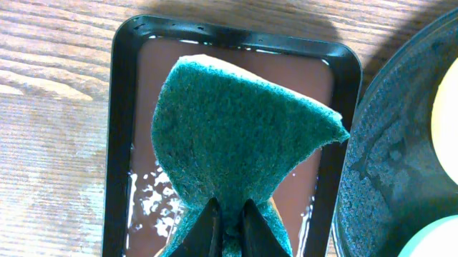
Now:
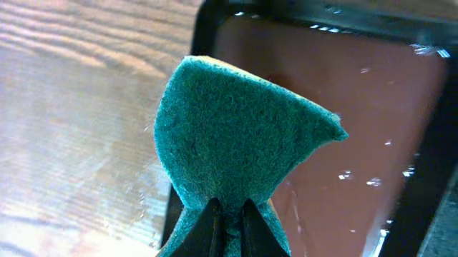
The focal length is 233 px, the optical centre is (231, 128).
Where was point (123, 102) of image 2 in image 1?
[48, 129]
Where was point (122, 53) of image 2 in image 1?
[41, 79]
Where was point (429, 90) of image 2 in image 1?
[322, 92]
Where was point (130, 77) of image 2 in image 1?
[53, 103]
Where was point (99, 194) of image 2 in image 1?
[27, 231]
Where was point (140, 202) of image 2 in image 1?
[78, 230]
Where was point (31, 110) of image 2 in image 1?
out of view
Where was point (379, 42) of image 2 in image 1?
[280, 56]
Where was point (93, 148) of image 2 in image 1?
[16, 182]
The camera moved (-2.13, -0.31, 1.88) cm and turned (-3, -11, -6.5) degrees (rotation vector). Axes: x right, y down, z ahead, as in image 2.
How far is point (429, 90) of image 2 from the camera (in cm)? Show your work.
Same point in image 1: (322, 92)
Lens distortion: small
Without the rotation = (322, 92) rotated by (3, 11, 6.5) degrees = (384, 89)
Shift in x = 384 - 429 = -45 px
Pixels from centre = 384 - 231 = 153 px
Depth = (focal length × move right - pixels from centre × move ahead) / shift = (233 × (-2.13) - 153 × 1.88) / (-45) = (-496.29 - 287.64) / (-45) = -783.93 / (-45) = 17.4 cm
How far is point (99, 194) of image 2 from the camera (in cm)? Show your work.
Same point in image 1: (27, 231)
Lens distortion: small
Without the rotation = (27, 231) rotated by (3, 11, 6.5) degrees = (90, 187)
Shift in x = 90 - 99 = -9 px, too small to triangulate
Estimated depth ≈ 24.5 cm
